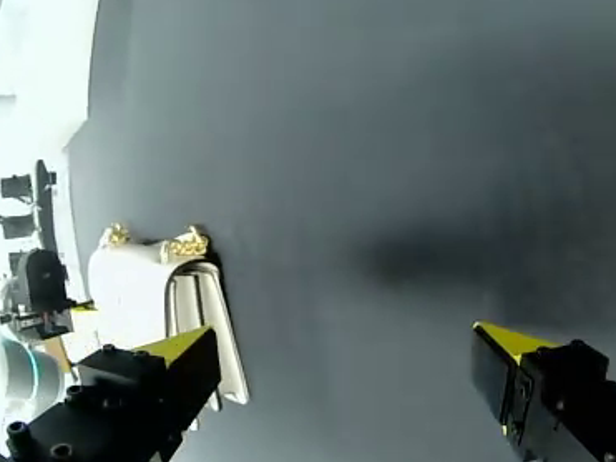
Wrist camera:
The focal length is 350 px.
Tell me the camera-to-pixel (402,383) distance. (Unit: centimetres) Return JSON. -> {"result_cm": 16.9}
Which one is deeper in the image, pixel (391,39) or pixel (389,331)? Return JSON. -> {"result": "pixel (389,331)"}
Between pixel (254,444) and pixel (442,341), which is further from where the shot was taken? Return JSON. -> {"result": "pixel (254,444)"}
